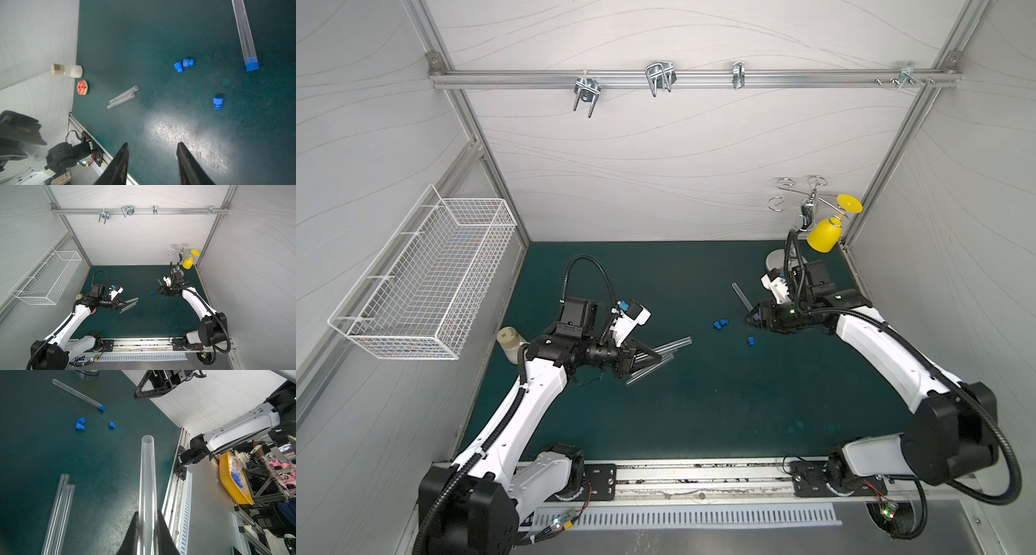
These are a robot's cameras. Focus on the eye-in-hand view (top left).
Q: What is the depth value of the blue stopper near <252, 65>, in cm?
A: It's roughly 17.5 cm from the lens.
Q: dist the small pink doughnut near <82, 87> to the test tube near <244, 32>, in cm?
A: Close to 61.3 cm.
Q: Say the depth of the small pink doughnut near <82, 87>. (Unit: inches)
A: Roughly 20.3 in from the viewpoint.
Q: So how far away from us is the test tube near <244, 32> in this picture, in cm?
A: The camera is 18.2 cm from the test tube near <244, 32>.
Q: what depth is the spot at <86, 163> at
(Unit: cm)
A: The camera is 48.2 cm from the spot at <86, 163>.
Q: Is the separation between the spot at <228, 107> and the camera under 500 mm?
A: yes
